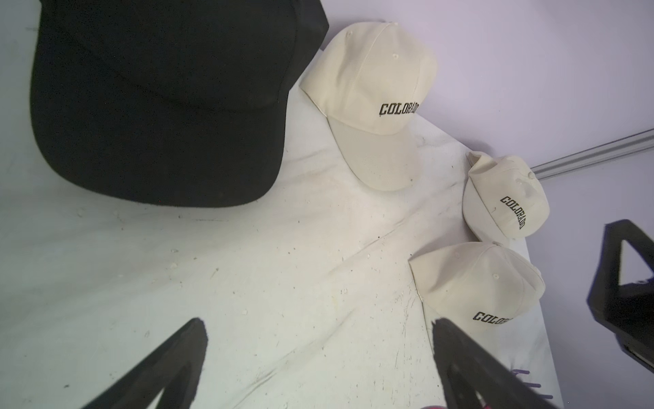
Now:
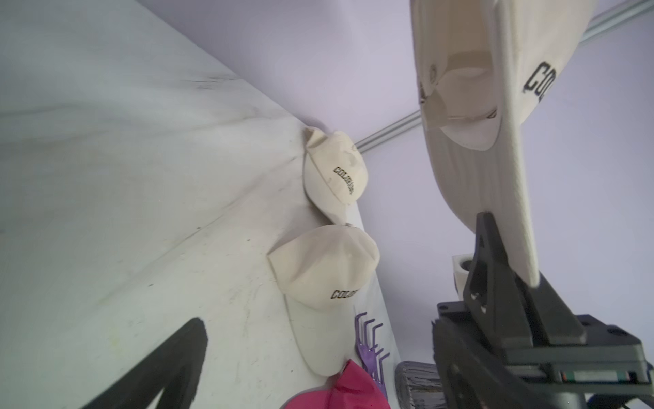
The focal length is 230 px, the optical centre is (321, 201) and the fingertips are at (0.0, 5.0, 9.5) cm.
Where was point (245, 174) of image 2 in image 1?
[411, 197]
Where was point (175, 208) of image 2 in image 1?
[366, 220]
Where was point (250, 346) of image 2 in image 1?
[406, 343]
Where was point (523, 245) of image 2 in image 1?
out of view
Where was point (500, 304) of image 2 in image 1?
out of view
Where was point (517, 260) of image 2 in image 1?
out of view
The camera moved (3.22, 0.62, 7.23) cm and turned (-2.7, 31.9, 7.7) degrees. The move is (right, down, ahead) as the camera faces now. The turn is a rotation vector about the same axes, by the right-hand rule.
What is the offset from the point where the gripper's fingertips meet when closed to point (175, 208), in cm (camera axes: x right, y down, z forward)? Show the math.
Match in image 1: (366, 220)
Lens distortion: small
With the camera's turn undone = (366, 220) rotated by (2.7, -31.9, -7.7) degrees = (236, 212)
Parallax in x = 236 − 175 = 61 px
Pixels from centre = 236 − 321 = -85 px
Depth = (focal length × move right − pixels from centre × move ahead) ÷ parallax = (230 × 3.22 − (-85) × 7.23) ÷ 61 = (740.6 − (-614.55)) ÷ 61 = 1355.15 ÷ 61 = 22.2 cm
Right of the camera = (x − centre x) × depth ÷ focal length = (175 − 321) × 22.2 ÷ 230 = -14.1 cm
Down from the camera = (y − centre y) × depth ÷ focal length = (208 − 201) × 22.2 ÷ 230 = 0.7 cm
Offset = (right, down, depth) − fingertips = (-14.1, 0.7, 22.2) − (0.0, 5.0, 9.5) = (-14.1, -4.3, 12.7) cm
If I closed now, would that point be between the fingertips? no
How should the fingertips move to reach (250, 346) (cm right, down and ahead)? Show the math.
Match in image 1: (406, 343)
Lens distortion: small
With the camera's turn undone = (406, 343) rotated by (2.7, -31.9, -7.7) degrees = (290, 317)
Parallax in x = 290 − 250 = 40 px
Pixels from centre = 290 − 321 = -31 px
Depth = (focal length × move right − pixels from centre × move ahead) ÷ parallax = (230 × 3.22 − (-31) × 7.23) ÷ 40 = (740.6 − (-224.13)) ÷ 40 = 964.73 ÷ 40 = 24.1 cm
Right of the camera ≈ -7.5 cm
Down from the camera ≈ 14.2 cm
Offset = (right, down, depth) − fingertips = (-7.5, 14.2, 24.1) − (0.0, 5.0, 9.5) = (-7.5, 9.2, 14.6) cm
If I closed now, would that point be between the fingertips? no
